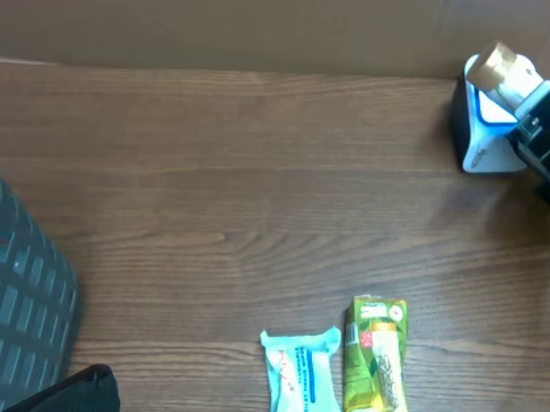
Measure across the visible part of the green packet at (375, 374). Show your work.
True span ≈ 5.2 cm
Opposite edges: (345, 375), (402, 374)
Span in pixels = √((402 - 345)² + (375 - 374)²) = 57 px
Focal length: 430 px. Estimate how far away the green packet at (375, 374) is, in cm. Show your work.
Depth = focal length × true span / span in pixels = 430 × 5.2 / 57 = 39.2 cm
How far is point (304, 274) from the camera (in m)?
0.462
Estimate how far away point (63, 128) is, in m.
0.524
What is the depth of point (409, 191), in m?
0.517
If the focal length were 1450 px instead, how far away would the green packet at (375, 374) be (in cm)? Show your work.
Depth = focal length × true span / span in pixels = 1450 × 5.2 / 57 = 132.3 cm
